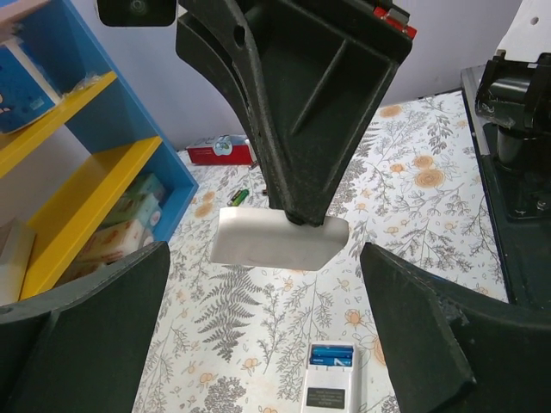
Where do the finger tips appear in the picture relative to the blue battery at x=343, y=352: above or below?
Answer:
above
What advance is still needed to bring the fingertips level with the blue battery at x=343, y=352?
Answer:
1 inch
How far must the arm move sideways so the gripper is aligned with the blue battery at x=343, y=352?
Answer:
3 inches to the right
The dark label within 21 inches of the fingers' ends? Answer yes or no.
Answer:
yes
